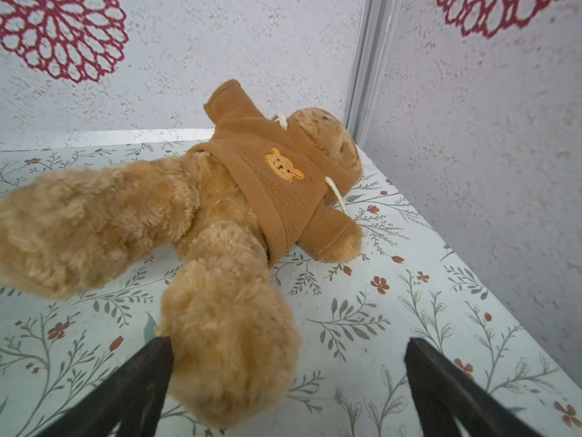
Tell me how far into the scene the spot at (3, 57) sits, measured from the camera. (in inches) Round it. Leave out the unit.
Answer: 13
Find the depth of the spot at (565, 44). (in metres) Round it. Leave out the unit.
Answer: 0.20
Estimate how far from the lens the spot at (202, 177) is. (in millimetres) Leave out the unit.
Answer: 186
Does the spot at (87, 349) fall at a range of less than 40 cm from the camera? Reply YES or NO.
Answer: YES
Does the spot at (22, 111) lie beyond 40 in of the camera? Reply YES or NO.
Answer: NO
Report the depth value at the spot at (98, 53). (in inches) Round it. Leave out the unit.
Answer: 14
